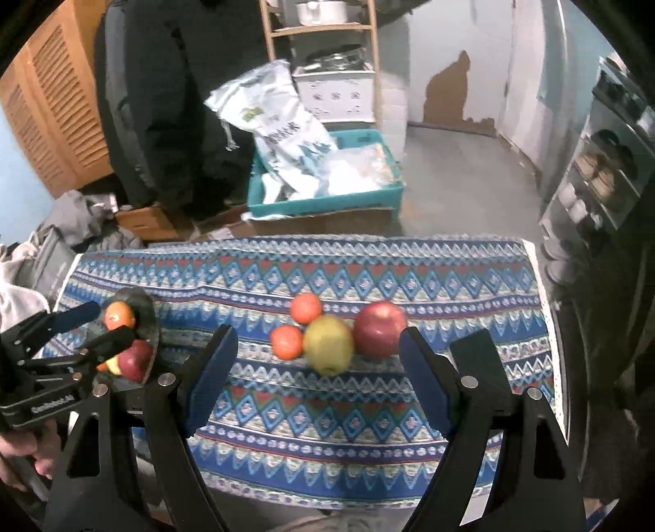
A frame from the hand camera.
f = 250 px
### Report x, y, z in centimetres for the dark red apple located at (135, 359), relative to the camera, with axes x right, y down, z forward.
(-27.7, 14.3, 29.3)

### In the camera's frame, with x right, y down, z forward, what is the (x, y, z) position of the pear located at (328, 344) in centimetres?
(1.3, 9.2, 28.3)

